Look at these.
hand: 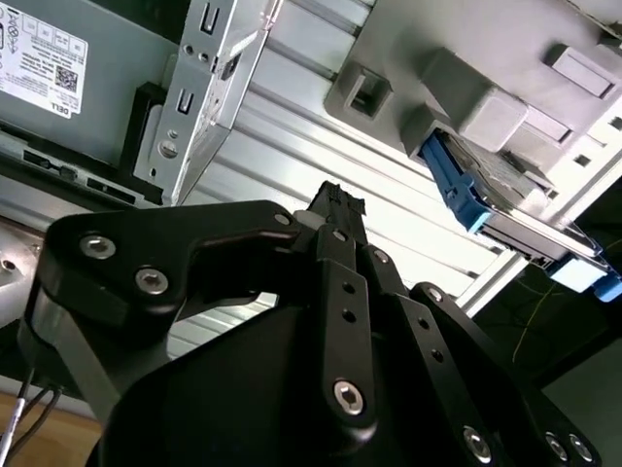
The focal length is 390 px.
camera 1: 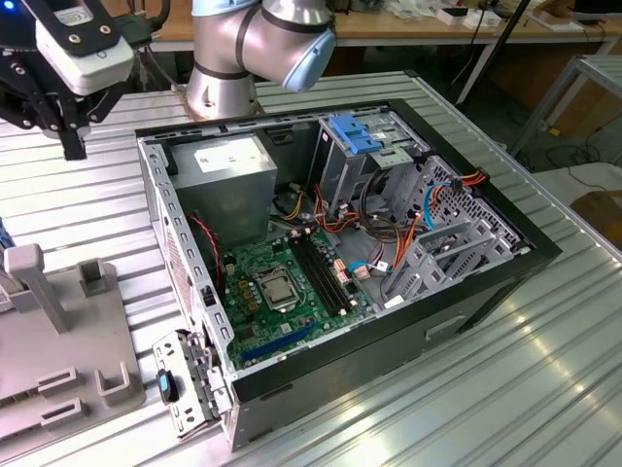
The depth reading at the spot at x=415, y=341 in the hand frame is eight centimetres.
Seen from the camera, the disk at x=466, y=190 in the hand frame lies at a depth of twenty-three centimetres.
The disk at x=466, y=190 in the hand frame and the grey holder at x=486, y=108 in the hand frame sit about five centimetres from each other.
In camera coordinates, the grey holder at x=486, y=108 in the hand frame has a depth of twenty centimetres.
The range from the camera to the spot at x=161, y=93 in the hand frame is eighteen centimetres.
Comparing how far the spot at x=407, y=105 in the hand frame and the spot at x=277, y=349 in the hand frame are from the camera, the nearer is the spot at x=277, y=349 in the hand frame.
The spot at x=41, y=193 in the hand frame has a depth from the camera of forty-one centimetres.
